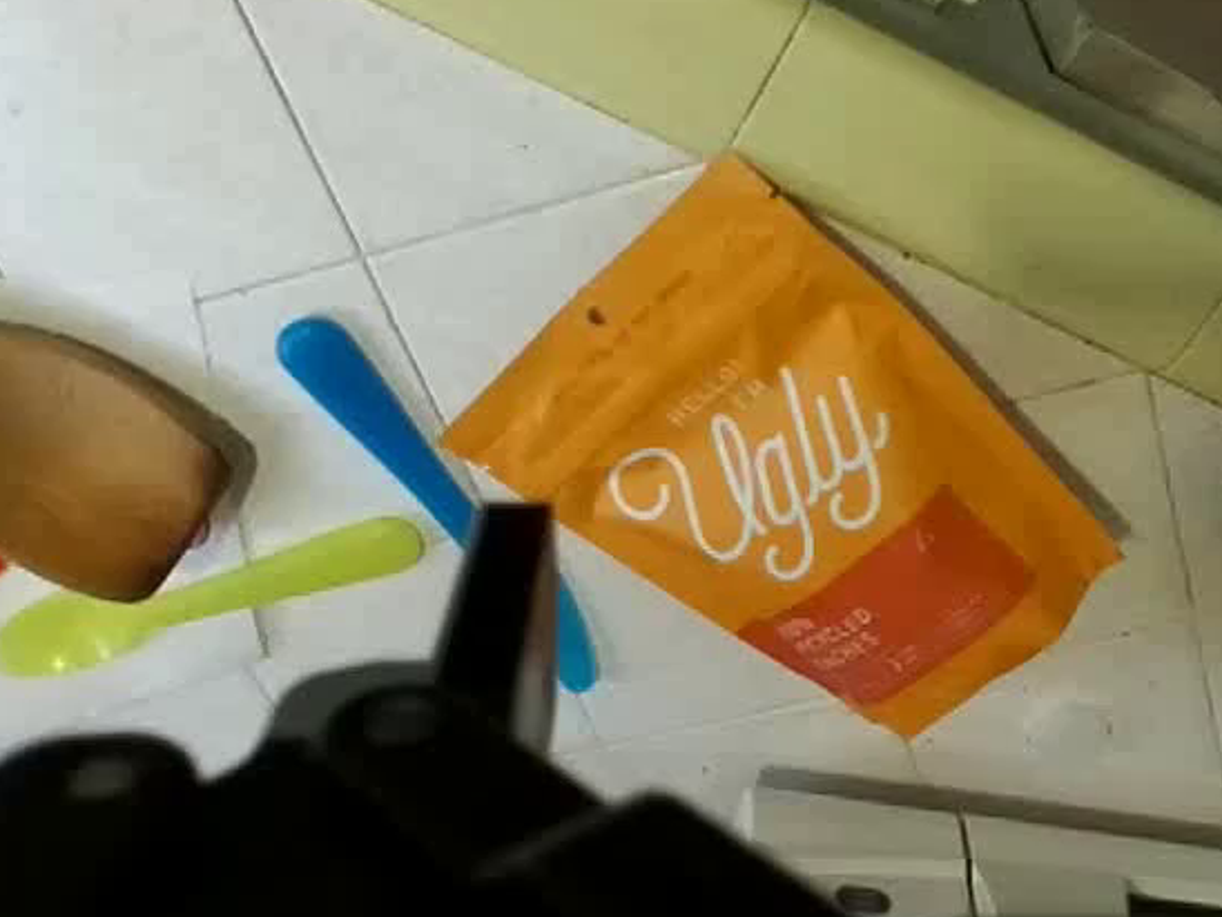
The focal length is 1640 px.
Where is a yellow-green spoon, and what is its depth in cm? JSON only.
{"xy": [68, 632], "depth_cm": 56.0}
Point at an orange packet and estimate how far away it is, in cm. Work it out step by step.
Location: (741, 420)
Endpoints: (583, 292), (1006, 668)
Size in pixels = sqrt((1006 - 583)**2 + (668 - 292)**2) = 566 px
Physical size ~ 17.9 cm
Depth = focal length * physical size / size in pixels = 1640 * 17.9 / 566 = 51.9 cm
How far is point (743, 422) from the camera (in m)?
0.491
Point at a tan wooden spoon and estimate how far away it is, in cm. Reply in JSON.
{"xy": [68, 458], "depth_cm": 50.5}
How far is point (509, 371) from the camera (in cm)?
50.4
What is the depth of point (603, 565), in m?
0.551
